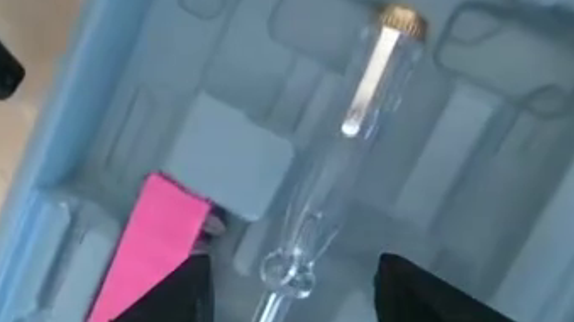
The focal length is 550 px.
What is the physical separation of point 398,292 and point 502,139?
5.5cm

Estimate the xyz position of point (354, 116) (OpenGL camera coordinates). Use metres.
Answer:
(0.016, 0.010, -0.132)

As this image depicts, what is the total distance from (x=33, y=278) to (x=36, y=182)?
0.086 feet

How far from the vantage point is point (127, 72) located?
0.474 ft

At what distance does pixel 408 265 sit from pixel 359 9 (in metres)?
0.06

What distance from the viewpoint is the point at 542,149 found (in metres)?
0.13

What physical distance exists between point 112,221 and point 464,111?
0.297 feet

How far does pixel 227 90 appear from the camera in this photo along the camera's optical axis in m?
0.14

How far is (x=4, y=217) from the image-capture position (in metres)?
0.14

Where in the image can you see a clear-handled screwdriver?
[332, 170]

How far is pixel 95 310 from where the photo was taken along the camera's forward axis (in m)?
0.14

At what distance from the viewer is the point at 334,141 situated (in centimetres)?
13.4

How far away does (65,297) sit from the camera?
14.0cm

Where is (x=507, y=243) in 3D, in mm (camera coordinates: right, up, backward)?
(51, -19, -130)

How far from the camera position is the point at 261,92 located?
0.14m
